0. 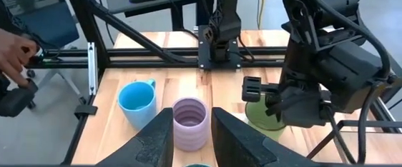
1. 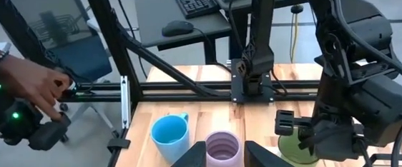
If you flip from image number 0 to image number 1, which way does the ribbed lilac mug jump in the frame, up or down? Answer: Down
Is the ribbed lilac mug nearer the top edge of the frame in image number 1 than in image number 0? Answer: No
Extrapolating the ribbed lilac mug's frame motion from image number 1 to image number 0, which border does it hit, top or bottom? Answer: Top
